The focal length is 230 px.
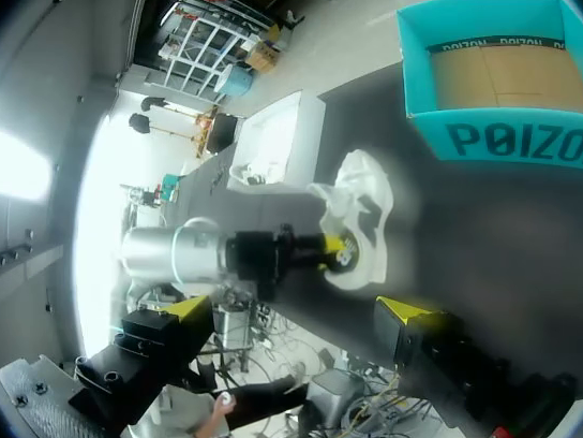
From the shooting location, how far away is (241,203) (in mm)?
955

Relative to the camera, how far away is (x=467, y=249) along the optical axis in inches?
11.45

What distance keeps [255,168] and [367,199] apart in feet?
1.456

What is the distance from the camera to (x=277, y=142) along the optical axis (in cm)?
74.9

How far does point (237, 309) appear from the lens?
2.047 metres

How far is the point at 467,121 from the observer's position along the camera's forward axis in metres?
0.206

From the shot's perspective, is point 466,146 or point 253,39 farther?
point 253,39

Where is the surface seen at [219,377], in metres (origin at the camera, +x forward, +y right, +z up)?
(2.334, -0.960, -2.073)

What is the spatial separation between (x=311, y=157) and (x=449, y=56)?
0.457 meters

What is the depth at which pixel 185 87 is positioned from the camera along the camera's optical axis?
395.9 cm

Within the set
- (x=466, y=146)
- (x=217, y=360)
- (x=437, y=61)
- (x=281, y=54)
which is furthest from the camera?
(x=281, y=54)

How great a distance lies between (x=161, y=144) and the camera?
3.927m

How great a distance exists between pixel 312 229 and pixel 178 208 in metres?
2.039

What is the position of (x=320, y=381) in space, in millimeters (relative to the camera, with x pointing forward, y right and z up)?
(1012, 158, -899)

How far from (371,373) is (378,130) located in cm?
115.0

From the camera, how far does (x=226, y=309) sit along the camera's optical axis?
6.630 ft

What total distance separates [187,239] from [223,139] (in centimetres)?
138.6

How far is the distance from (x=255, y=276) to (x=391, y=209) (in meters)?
0.290

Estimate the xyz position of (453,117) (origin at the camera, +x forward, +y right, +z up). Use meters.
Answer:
(0.213, 0.207, 0.129)

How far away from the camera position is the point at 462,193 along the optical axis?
1.017ft

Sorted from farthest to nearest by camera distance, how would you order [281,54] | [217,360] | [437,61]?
1. [281,54]
2. [217,360]
3. [437,61]

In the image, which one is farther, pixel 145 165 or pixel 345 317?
pixel 145 165

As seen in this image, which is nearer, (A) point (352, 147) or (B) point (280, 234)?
(B) point (280, 234)
